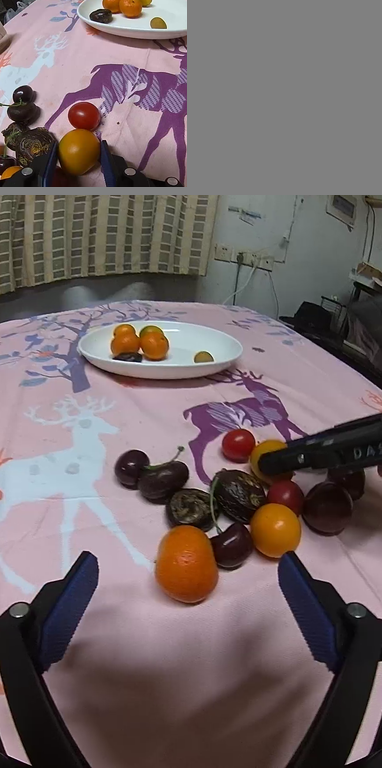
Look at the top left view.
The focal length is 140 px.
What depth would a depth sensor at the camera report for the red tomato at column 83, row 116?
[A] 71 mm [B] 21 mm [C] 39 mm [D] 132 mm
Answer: D
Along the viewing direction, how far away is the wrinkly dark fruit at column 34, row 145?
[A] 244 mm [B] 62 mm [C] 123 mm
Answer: C
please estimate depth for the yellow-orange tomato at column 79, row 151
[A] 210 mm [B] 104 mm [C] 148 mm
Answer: B
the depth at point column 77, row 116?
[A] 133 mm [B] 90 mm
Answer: A
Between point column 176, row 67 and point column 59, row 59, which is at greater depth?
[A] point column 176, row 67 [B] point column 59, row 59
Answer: B
